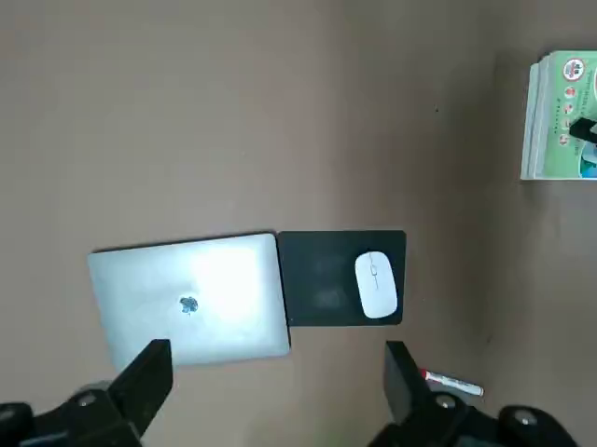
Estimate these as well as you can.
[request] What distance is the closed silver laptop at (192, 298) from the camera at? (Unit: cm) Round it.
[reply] 59 cm from the camera.
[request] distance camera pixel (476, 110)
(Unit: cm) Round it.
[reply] The depth is 55 cm.
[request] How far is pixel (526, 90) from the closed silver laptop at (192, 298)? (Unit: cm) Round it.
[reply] Estimated: 61 cm.
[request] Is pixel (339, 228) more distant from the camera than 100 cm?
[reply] nope
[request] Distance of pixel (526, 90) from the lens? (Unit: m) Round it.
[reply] Roughly 0.55 m.
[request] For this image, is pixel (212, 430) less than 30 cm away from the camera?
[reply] nope
